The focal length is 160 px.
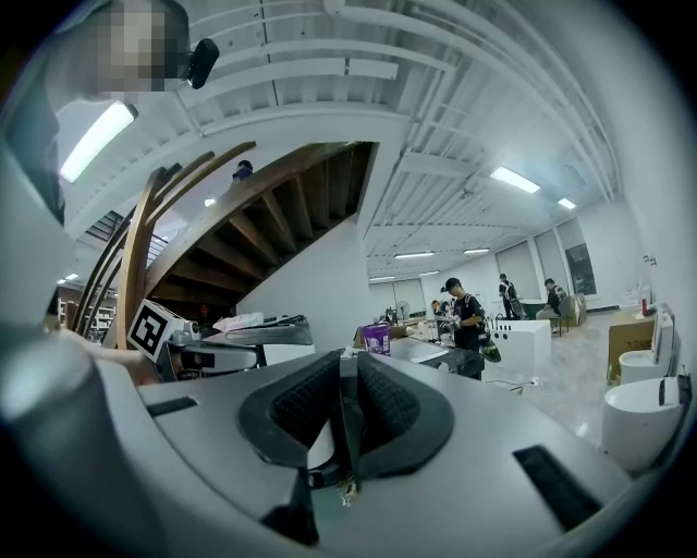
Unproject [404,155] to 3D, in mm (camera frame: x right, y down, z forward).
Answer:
(485, -1036, 1215)

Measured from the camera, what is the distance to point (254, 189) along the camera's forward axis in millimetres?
899

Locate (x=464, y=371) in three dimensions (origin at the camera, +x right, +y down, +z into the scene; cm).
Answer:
(92.8, 78.1, 104.9)

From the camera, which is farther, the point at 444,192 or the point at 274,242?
the point at 444,192

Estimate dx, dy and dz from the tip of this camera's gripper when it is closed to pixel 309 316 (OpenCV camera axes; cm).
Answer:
(-48.1, 47.9, 187.9)

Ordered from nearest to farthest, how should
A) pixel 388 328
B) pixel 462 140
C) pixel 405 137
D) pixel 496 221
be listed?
pixel 388 328, pixel 405 137, pixel 462 140, pixel 496 221

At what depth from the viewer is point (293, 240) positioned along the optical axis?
190.5 centimetres

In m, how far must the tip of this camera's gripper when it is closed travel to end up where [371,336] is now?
0.84

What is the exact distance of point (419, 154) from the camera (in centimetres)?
142.8

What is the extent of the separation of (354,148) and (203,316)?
2.14m

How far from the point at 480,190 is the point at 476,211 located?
775 millimetres

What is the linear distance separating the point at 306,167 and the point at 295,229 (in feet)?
2.96

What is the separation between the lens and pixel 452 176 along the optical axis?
1.53 meters

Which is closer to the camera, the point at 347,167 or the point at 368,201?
the point at 347,167

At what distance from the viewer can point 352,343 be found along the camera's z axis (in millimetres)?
2020

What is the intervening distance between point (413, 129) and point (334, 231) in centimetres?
153.5

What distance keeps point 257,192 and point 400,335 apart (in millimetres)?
1744

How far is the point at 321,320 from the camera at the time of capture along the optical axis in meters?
2.00

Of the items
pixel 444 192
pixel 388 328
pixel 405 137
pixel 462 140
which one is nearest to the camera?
pixel 388 328

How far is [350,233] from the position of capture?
2.29m

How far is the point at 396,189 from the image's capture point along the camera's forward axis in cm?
204.3

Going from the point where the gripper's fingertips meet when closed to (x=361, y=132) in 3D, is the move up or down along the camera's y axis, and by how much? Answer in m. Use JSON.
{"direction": "up", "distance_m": 1.101}

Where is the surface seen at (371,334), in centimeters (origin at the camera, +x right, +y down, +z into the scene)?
(12.8, 33.6, 88.4)

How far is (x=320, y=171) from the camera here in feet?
3.96

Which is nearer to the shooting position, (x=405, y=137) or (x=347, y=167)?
(x=405, y=137)

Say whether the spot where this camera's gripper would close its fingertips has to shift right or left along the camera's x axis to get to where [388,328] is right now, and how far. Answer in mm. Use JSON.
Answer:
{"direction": "right", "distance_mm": 232}

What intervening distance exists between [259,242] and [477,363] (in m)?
2.20
